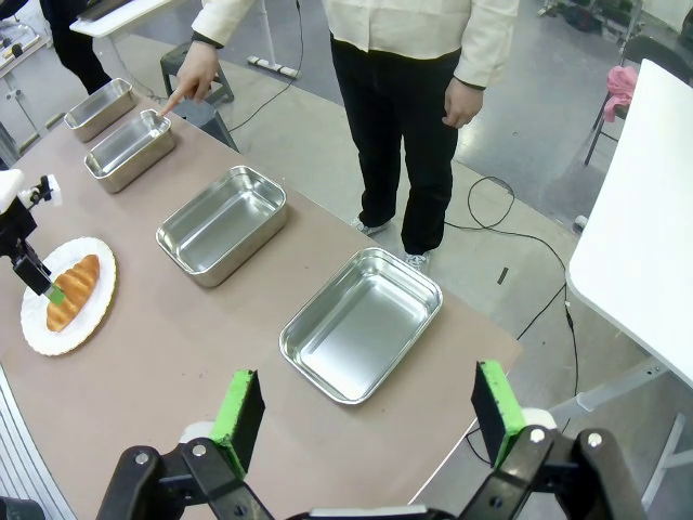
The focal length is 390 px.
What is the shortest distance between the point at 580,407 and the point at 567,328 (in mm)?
635

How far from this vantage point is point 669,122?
75.9 centimetres

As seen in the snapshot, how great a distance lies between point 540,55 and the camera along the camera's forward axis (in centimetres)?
255.7

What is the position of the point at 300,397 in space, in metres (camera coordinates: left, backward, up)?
(0.057, -0.460, -0.158)

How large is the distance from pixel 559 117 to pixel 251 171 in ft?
7.51

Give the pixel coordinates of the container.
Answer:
(130, 150)

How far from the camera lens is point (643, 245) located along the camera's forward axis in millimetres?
554

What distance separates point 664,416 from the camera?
1141 millimetres

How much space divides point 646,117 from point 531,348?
3.084 ft

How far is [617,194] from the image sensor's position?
61.7 centimetres

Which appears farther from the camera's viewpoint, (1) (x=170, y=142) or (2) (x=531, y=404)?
(2) (x=531, y=404)

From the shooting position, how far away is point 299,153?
6.600 feet

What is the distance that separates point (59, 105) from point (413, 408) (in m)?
3.54

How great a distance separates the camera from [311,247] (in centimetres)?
57.4

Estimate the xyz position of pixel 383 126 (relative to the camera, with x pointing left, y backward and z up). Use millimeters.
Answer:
(-108, -1098, 417)

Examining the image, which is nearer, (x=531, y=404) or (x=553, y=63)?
(x=531, y=404)

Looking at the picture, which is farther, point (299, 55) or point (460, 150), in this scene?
point (299, 55)

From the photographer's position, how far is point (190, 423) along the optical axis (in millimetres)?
439
